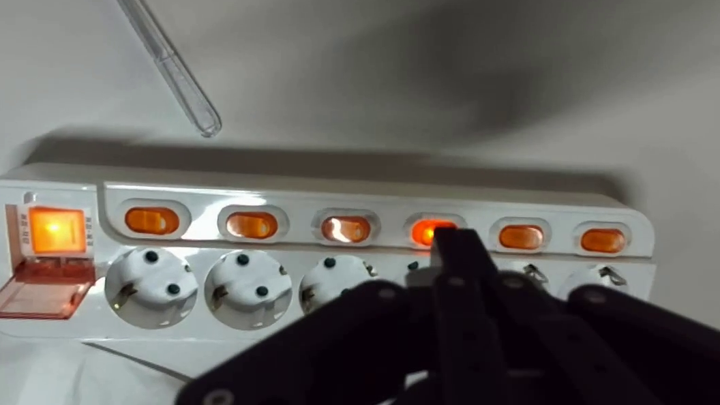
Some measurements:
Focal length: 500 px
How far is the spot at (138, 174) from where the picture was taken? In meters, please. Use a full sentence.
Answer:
In this image, the depth of the spot at (138, 174) is roughly 0.230 metres.
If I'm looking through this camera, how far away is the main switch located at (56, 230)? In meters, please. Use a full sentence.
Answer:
The main switch located at (56, 230) lies at roughly 0.213 metres from the camera.
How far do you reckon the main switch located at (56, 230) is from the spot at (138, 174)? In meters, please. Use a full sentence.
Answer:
The vector from the main switch located at (56, 230) to the spot at (138, 174) has a length of 0.041 metres.
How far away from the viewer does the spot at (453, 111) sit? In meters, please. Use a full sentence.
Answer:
The distance between the camera and the spot at (453, 111) comes out to 0.252 metres.
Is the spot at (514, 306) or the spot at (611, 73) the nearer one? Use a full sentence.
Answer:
Measured from the camera, the closer of the spot at (514, 306) and the spot at (611, 73) is the spot at (514, 306).
